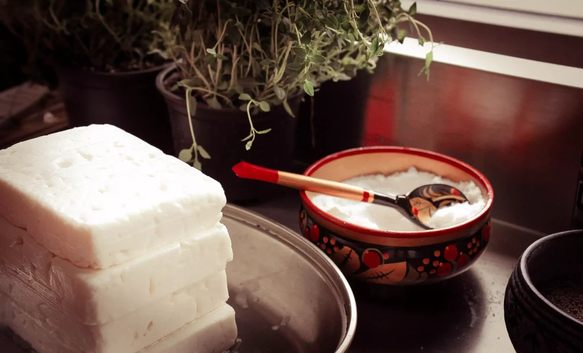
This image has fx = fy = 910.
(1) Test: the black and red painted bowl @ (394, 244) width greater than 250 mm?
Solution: no
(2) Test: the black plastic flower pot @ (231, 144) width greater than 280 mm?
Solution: no
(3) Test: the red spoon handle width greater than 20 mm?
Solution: no
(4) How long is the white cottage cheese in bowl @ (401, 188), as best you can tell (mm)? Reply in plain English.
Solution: Measured along its longest side, the white cottage cheese in bowl @ (401, 188) is about 118 mm.
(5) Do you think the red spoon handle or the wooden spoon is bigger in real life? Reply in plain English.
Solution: Of the red spoon handle and the wooden spoon, the one you would call bigger is the wooden spoon.
